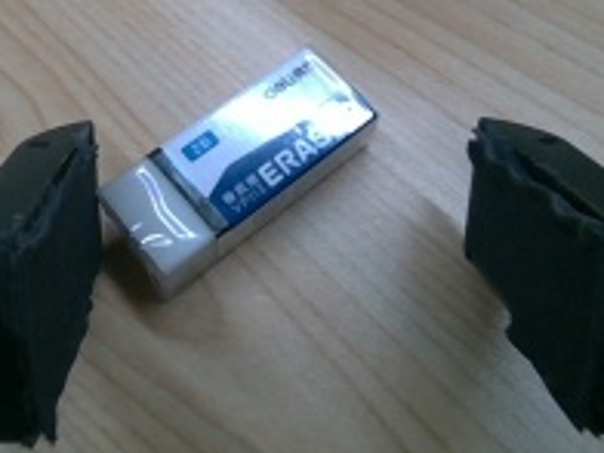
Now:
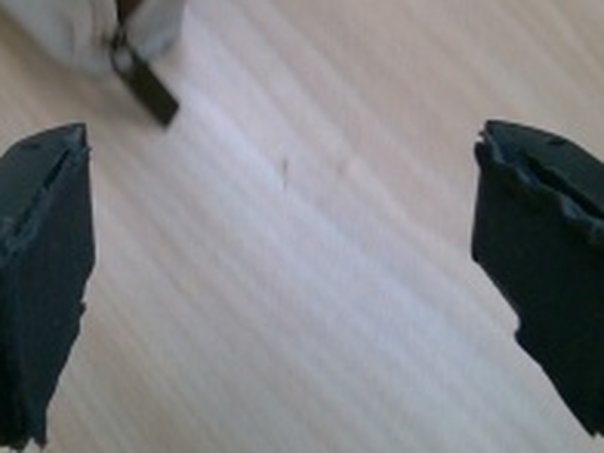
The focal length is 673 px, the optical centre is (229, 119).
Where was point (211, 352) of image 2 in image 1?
hidden
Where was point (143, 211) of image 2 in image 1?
[375, 37]
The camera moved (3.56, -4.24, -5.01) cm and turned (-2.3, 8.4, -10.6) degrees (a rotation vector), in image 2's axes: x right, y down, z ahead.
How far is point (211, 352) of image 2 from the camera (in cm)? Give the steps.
Match in image 1: hidden, so can't triangulate
Depth by eye ≈ 17.0 cm
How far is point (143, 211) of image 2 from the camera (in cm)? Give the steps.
Match in image 1: (375, 37)
Lens distortion: small
Without the rotation = (375, 37) rotated by (2.3, -8.4, 10.6) degrees = (290, 31)
Disparity in y = 31 − 211 = -180 px
Pixels from centre = 31 − 119 = -88 px
Depth = (focal length × move down − pixels from centre × move ahead) ÷ disparity = (673 × (-4.24) − (-88) × (-5.01)) ÷ (-180) = (-2853.52 − 440.88) ÷ (-180) = -3294.4 ÷ (-180) = 18.3 cm
